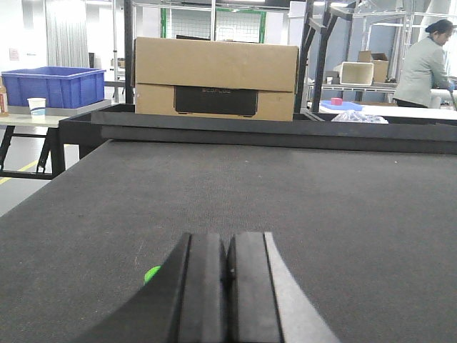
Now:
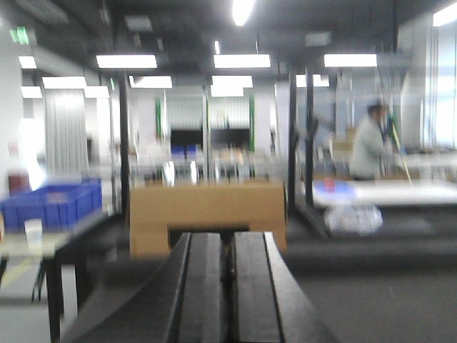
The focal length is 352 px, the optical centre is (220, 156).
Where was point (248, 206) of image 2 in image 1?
[258, 70]
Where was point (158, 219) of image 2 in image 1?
[164, 77]
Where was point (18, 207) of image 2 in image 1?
[19, 78]
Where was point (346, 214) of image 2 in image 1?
[352, 117]
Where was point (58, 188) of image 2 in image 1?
[60, 71]
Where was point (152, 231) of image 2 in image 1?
[158, 89]
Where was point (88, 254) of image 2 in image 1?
[91, 127]
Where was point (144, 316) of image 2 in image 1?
on the gripper
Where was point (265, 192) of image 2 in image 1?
[277, 57]
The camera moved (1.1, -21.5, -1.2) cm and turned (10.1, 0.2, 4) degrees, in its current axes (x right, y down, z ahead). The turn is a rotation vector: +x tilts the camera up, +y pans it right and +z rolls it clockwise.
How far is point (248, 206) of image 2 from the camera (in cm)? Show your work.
In image 1: (258, 70)
Lens distortion: small
Without the rotation = (258, 70) rotated by (-10.1, -0.2, -4) degrees = (252, 131)
Parallax in y = 131 − 206 = -75 px
Pixels from centre = 131 − 156 = -25 px
Depth = (focal length × move down − pixels from centre × move ahead) / parallax = (352 × (-21.5) − (-25) × (-1.2)) / (-75) = (-7568 − 30) / (-75) = -7598 / (-75) = 101.3 cm
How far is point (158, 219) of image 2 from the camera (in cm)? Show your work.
In image 1: (164, 77)
Lens distortion: small
Without the rotation = (164, 77) rotated by (-10.1, -0.2, -4) degrees = (161, 144)
Parallax in y = 144 − 219 = -75 px
Pixels from centre = 144 − 156 = -12 px
Depth = (focal length × move down − pixels from centre × move ahead) / parallax = (352 × (-21.5) − (-12) × (-1.2)) / (-75) = (-7568 − 14.4) / (-75) = -7582.4 / (-75) = 101.1 cm
